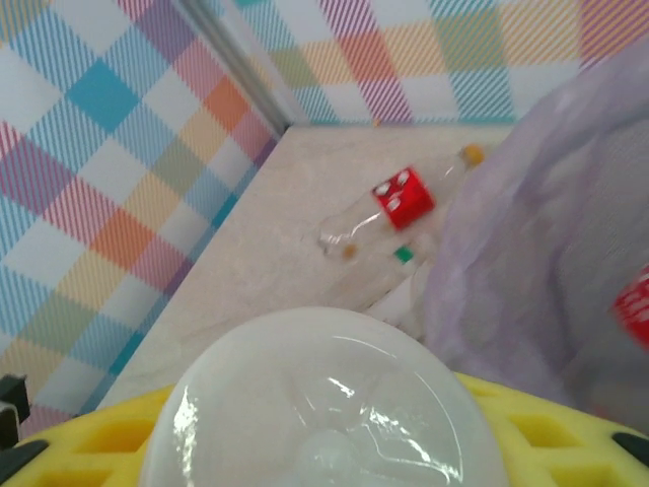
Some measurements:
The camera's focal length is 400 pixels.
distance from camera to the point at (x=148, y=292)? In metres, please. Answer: Approximately 0.780 m.
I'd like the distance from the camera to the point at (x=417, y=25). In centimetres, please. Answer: Approximately 56.6 cm.
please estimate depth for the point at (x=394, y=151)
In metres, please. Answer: Approximately 0.683 m.
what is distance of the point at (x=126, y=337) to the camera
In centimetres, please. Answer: Approximately 76.1 cm.
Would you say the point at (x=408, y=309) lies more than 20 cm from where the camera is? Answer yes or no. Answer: Yes.
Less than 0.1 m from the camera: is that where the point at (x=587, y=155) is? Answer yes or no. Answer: No.
